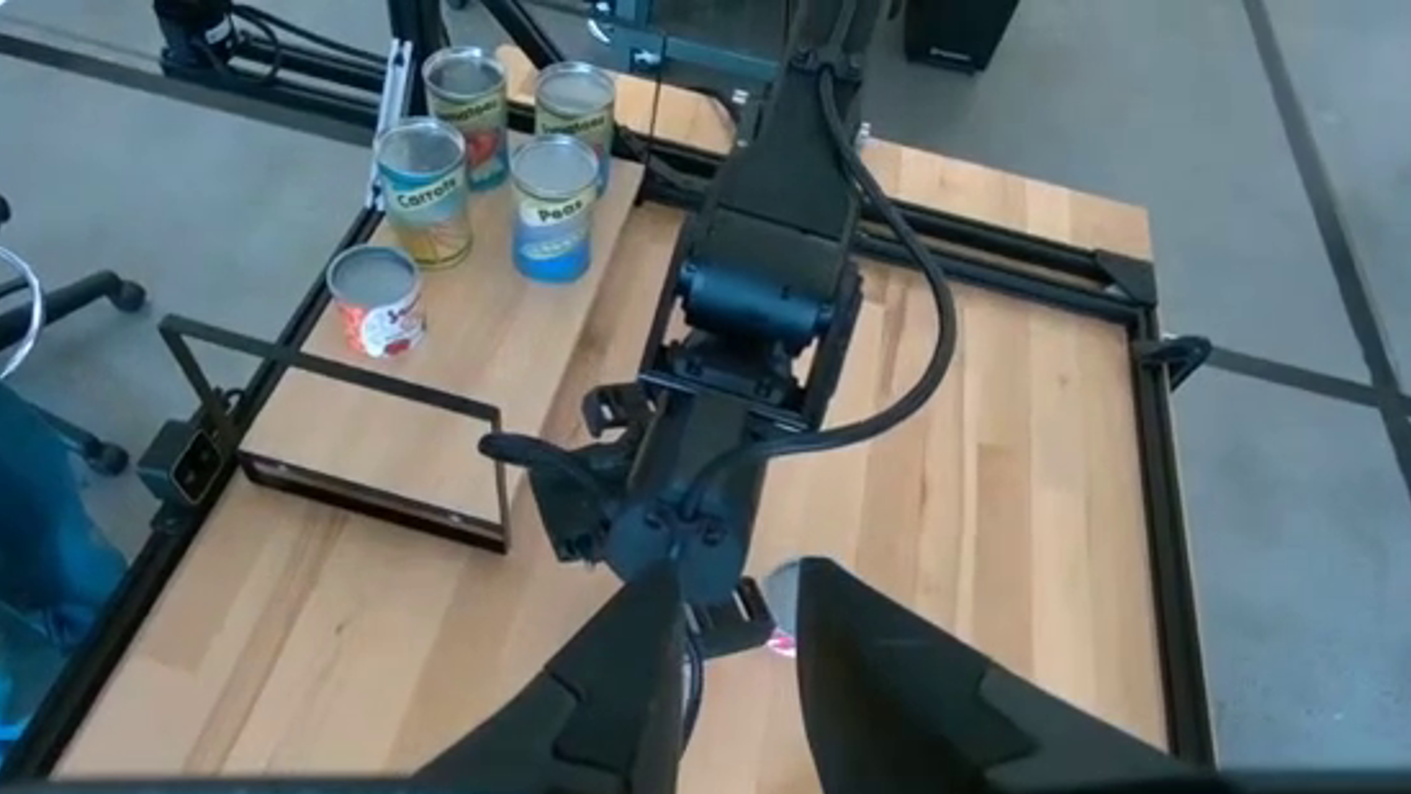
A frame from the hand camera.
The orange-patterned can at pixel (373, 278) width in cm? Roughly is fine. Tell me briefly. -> 6cm, roughly.
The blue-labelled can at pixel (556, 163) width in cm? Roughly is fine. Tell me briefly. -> 6cm, roughly.
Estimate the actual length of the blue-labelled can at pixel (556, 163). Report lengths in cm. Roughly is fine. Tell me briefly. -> About 11cm, I think.
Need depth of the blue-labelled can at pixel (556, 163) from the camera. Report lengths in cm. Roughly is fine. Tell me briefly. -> Looks like 64cm.
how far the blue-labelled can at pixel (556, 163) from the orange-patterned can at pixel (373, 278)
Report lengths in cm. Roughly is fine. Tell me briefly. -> Close to 16cm.
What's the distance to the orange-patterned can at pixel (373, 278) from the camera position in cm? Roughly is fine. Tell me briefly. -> 62cm, roughly.
